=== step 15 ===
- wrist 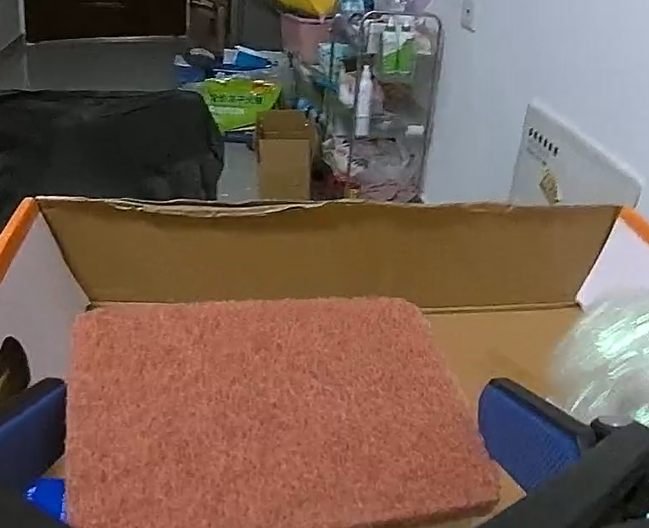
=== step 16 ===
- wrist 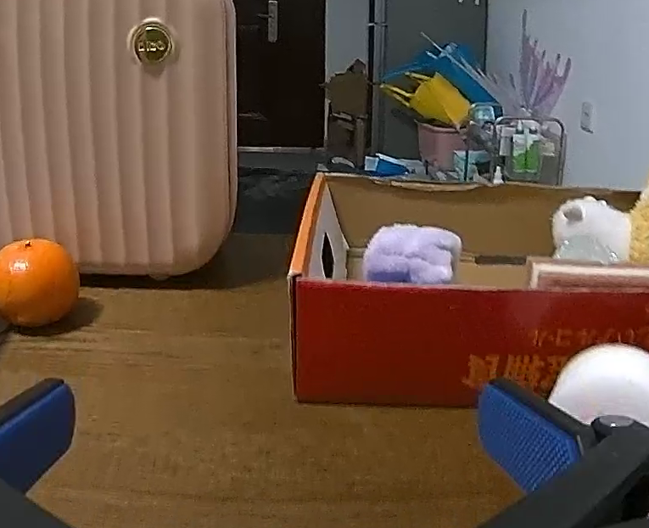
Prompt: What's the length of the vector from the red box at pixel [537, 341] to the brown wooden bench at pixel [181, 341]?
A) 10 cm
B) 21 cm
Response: B)

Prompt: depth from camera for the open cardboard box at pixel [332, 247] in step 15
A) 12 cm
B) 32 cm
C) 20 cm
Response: B)

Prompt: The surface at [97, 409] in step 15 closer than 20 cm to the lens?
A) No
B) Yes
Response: B)

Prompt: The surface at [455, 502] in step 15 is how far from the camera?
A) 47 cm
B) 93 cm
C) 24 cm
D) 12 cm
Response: D)

